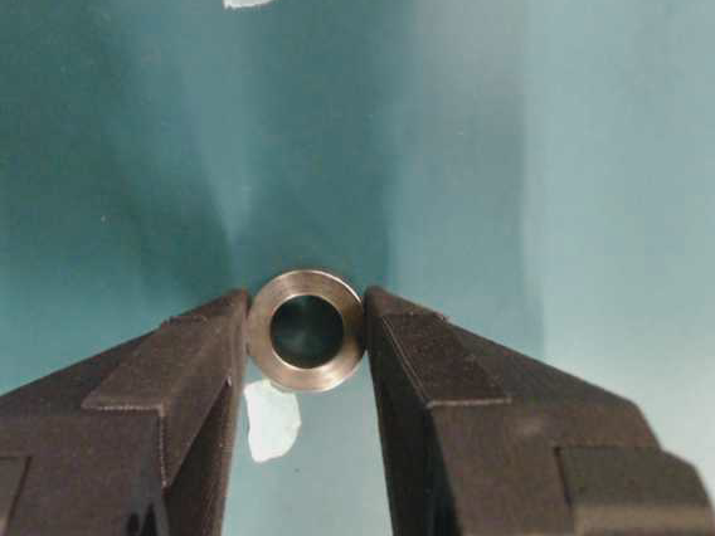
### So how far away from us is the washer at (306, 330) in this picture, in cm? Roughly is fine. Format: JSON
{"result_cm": 18}

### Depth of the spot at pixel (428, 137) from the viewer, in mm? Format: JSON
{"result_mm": 163}

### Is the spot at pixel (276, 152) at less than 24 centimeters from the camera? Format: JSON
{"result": true}

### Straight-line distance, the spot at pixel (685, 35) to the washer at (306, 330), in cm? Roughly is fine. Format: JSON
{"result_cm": 10}

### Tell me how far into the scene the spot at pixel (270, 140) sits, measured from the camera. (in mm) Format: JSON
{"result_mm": 161}

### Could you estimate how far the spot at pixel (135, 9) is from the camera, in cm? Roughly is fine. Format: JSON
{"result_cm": 16}

